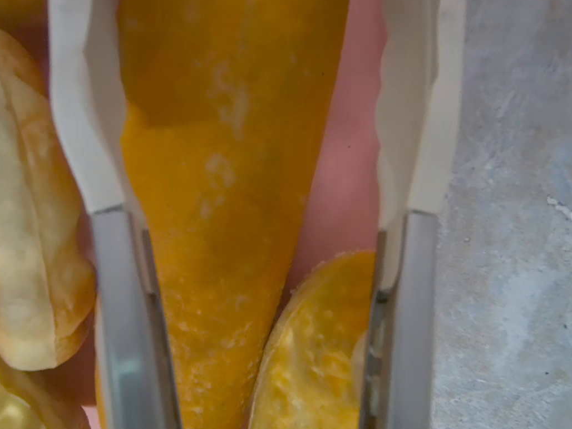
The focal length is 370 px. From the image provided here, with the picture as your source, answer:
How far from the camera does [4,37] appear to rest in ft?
0.336

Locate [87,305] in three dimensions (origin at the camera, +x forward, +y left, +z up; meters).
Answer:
(0.110, 0.060, -0.026)

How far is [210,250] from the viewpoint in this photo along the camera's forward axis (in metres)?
0.106

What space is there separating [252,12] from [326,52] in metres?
0.023

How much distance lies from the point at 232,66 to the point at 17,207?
2.50 inches

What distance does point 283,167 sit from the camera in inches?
4.24

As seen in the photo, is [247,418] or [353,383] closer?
[353,383]

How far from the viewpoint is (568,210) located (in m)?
0.148

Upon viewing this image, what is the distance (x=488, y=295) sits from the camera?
6.15 inches

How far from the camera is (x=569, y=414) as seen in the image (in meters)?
0.162

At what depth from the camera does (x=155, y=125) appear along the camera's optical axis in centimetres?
9.7

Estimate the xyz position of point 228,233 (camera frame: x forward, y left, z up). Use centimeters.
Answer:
(10.7, 1.7, -0.6)

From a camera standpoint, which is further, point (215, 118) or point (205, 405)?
point (205, 405)

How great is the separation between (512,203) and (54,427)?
19.0 cm

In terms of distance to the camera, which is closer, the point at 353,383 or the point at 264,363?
the point at 353,383

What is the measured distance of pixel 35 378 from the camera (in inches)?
5.29

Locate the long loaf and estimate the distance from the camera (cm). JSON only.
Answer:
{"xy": [226, 172], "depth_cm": 10.1}
